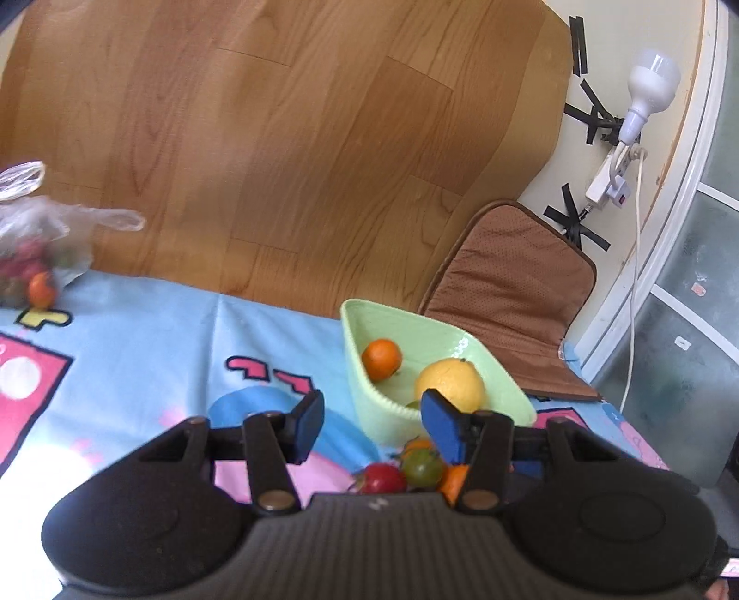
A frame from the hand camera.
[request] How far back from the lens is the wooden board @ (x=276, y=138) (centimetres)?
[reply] 32.0
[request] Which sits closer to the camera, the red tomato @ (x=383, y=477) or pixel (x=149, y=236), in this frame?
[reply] red tomato @ (x=383, y=477)
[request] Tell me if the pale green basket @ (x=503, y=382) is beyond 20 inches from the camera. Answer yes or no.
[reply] no
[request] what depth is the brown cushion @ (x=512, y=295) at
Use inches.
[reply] 21.0
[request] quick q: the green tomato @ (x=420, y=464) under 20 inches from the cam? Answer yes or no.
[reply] yes
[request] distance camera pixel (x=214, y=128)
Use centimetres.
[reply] 29.5
